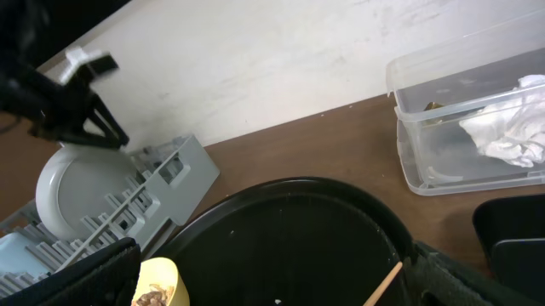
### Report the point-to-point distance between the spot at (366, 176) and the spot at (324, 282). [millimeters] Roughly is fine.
167

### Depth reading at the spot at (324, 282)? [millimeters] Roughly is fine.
272

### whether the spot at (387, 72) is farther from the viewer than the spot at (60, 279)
Yes

